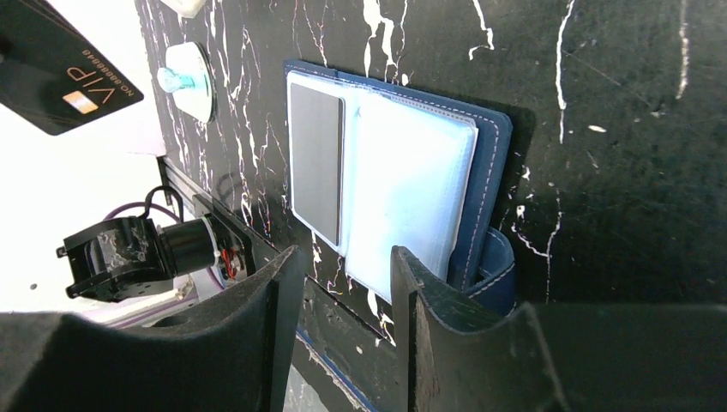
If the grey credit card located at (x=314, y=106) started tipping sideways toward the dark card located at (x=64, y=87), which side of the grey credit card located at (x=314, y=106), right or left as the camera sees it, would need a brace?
left
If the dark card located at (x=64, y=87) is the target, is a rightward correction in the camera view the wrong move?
yes
